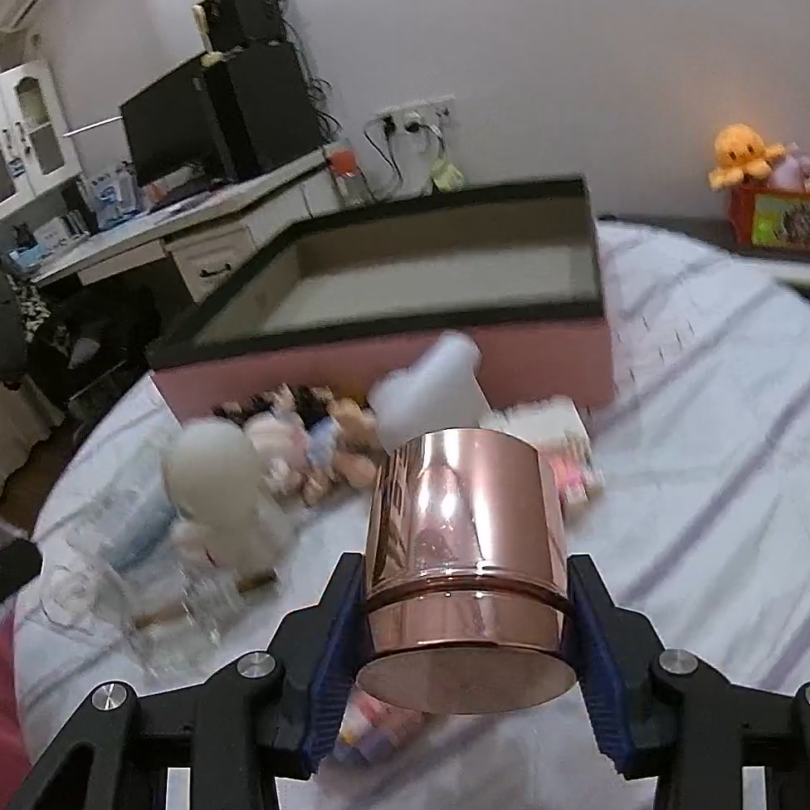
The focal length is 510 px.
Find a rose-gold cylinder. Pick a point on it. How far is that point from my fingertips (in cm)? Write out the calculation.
Where the fingertips would meet: at (466, 582), depth ≈ 12.9 cm
Rose-gold cylinder: at (465, 544), depth ≈ 9.5 cm
Ahead = object depth - fingertip depth = 9.5 - 12.9 = -3.4 cm
Right of the fingertips ≈ -0.1 cm
Down from the fingertips ≈ -1.7 cm
Distance = sqrt(ahead^2 + right^2 + down^2) = sqrt((-3.4)^2 + (-0.1)^2 + (-1.7)^2) = 3.8 cm
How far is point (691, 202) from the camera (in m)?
1.19
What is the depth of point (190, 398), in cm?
29.8
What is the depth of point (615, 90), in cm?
105.2
